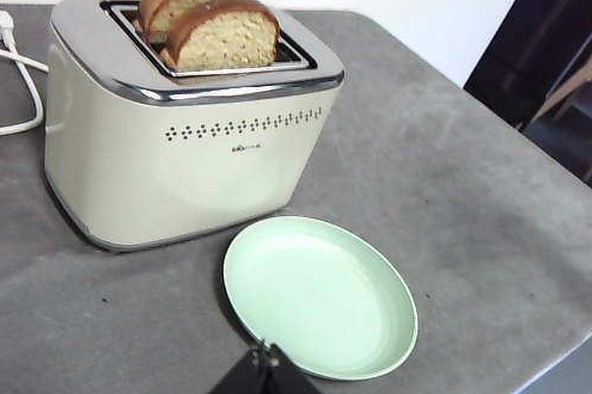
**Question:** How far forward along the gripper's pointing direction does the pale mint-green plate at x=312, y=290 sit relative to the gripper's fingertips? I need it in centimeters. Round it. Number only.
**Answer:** 38

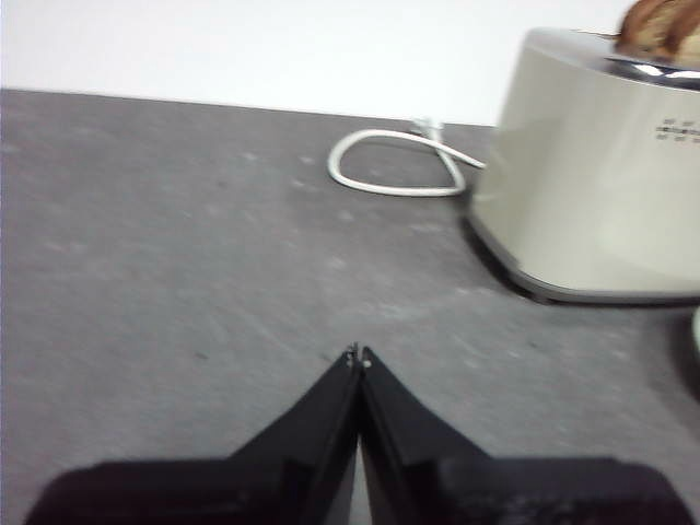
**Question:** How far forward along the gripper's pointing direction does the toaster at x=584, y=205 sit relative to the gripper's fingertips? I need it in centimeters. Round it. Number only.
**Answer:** 21

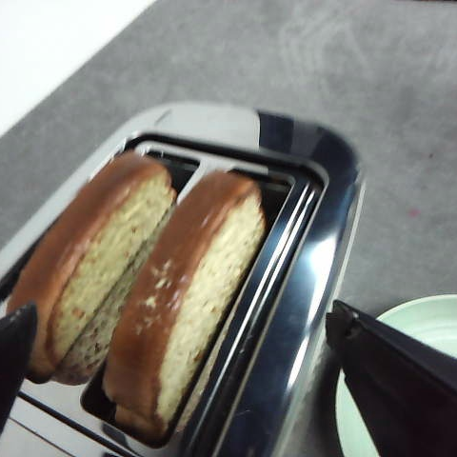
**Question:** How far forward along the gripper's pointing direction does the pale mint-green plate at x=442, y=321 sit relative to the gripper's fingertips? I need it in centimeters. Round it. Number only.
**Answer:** 17

